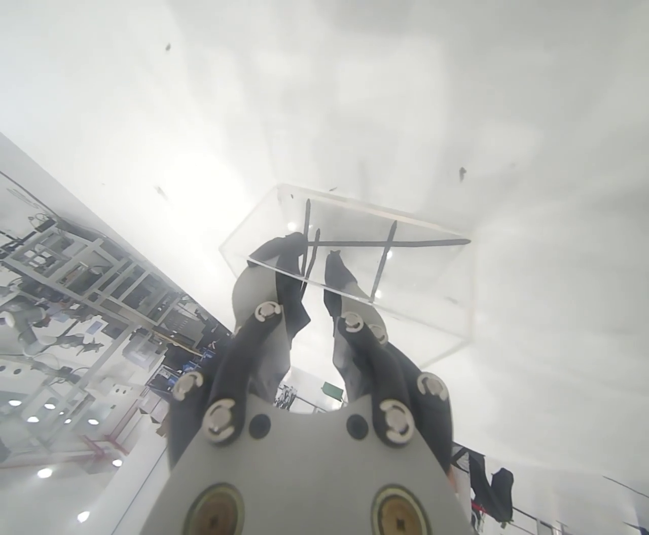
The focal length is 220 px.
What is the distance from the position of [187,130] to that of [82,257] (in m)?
4.165

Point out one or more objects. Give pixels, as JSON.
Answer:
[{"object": "clear plastic box", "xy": [430, 284]}]

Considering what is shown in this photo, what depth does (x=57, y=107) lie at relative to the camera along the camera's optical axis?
0.150m

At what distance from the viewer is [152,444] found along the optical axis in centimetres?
507.9

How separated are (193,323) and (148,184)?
14.908 ft

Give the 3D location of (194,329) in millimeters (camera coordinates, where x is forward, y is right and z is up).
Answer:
(4024, -2095, -1122)

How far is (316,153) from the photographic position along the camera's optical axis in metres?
0.094

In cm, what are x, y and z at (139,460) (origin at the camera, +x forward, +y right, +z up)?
(497.2, -380.2, -427.0)

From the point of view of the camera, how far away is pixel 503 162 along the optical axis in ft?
0.232

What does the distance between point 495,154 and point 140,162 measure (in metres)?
0.201

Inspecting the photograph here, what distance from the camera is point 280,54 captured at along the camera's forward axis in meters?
0.074

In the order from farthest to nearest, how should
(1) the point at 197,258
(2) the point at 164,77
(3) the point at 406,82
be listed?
(1) the point at 197,258, (2) the point at 164,77, (3) the point at 406,82

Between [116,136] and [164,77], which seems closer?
[164,77]

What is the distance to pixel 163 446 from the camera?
5049mm

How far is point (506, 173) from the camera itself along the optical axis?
2.86 inches

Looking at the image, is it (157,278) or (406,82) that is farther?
(157,278)

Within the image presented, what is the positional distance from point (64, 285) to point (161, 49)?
4468 millimetres

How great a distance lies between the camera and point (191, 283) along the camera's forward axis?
363 mm
